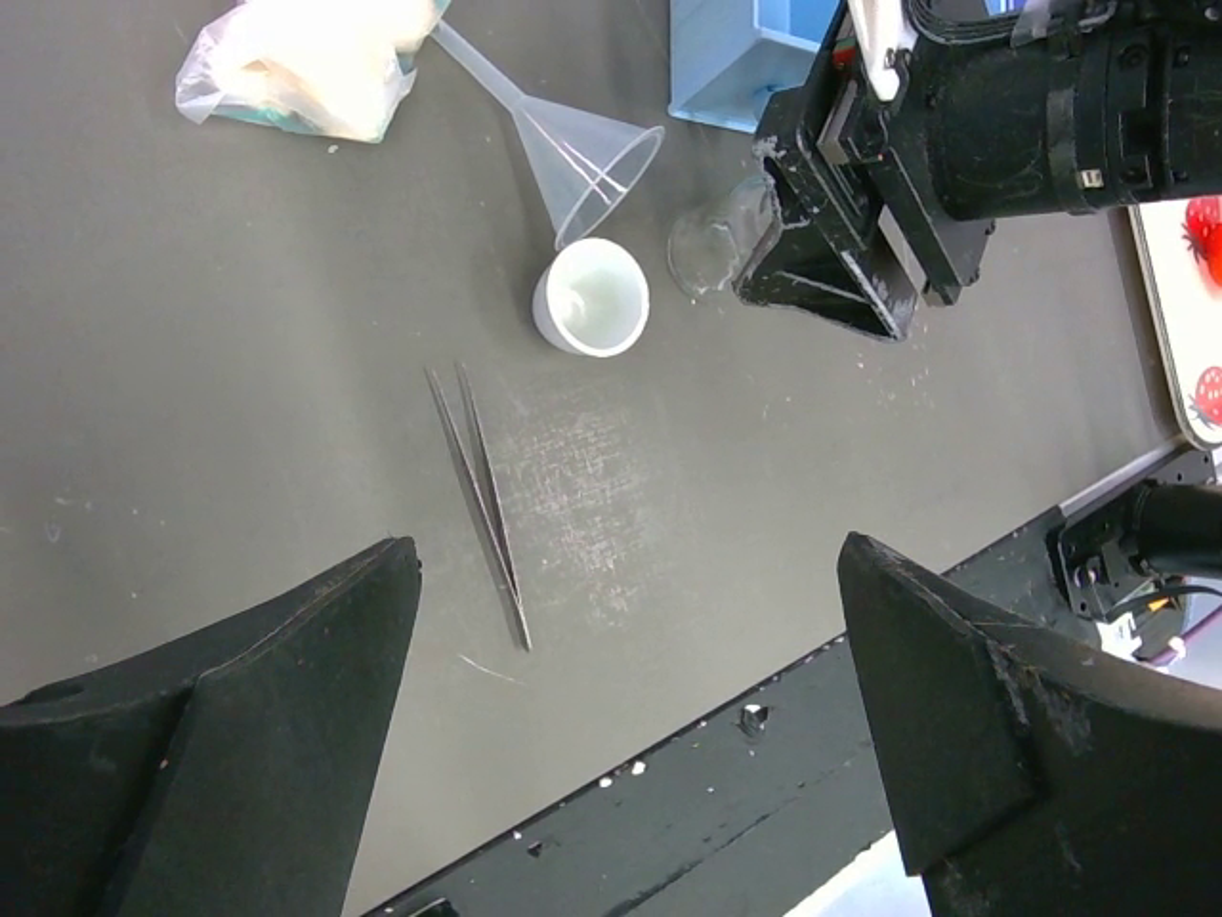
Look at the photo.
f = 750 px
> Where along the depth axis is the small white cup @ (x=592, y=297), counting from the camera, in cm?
31.7 centimetres
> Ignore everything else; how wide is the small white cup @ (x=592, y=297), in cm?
4.6 centimetres
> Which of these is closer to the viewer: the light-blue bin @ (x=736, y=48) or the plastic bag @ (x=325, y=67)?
The plastic bag
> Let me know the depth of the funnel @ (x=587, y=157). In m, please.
0.283 metres
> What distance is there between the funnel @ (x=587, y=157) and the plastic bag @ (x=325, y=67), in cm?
9.5 centimetres
